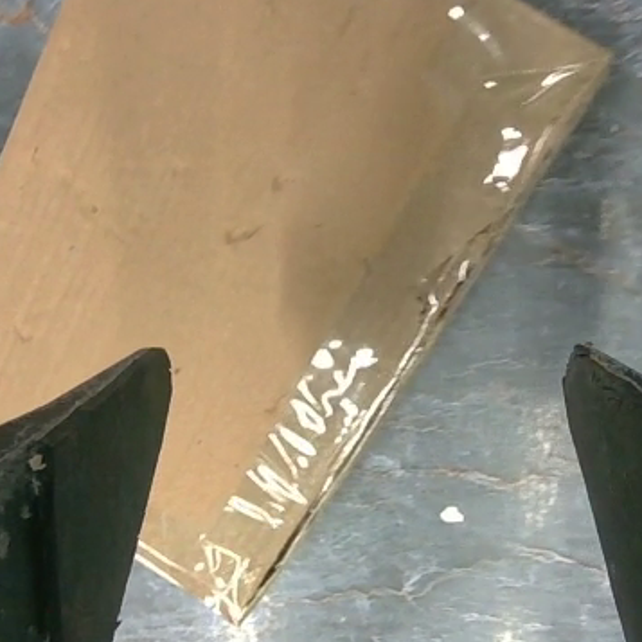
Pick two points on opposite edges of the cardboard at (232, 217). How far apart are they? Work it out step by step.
Physical span ≈ 12.8 cm
Endpoints: (30, 89), (429, 342)
Apparent span = sqrt((429 - 30)^2 + (342 - 89)^2) = 472 px
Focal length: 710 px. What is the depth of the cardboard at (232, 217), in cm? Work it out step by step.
Depth = focal length * physical span / apparent span = 710 * 12.8 / 472 = 19.3 cm
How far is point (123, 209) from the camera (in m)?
0.194
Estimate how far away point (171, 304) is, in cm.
19.9
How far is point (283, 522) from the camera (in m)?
0.212
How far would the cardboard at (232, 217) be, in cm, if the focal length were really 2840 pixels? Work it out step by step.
Depth = focal length * physical span / apparent span = 2840 * 12.8 / 472 = 77.0 cm
